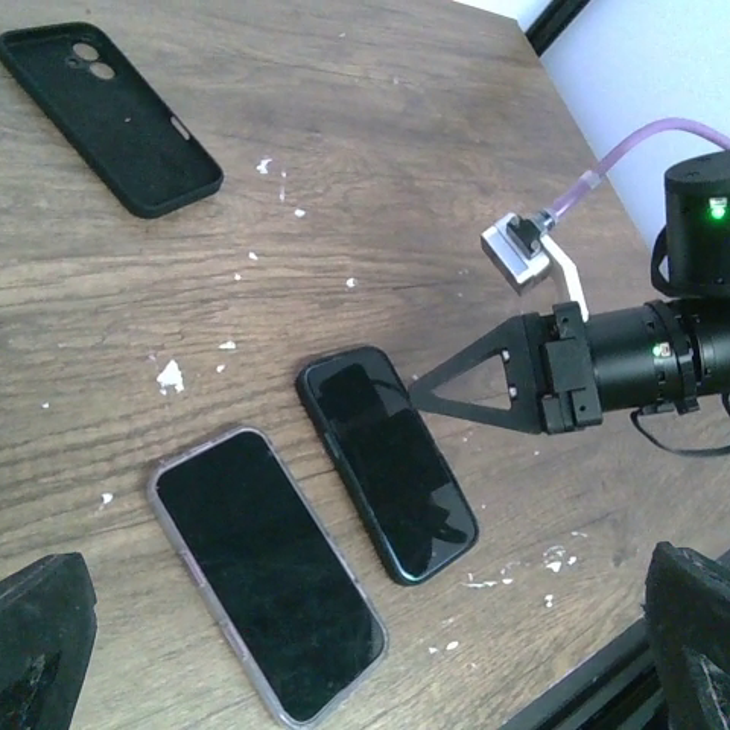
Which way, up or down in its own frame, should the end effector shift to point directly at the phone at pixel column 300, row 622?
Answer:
down
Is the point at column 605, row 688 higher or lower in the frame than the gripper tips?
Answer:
lower
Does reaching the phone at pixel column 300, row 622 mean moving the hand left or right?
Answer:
left
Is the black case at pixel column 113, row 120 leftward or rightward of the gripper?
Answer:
left
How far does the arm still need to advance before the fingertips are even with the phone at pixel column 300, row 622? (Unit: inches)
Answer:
6.1 in
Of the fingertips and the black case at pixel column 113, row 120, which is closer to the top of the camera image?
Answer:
the black case at pixel column 113, row 120
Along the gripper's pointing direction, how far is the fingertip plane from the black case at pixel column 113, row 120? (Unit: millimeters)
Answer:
357 mm
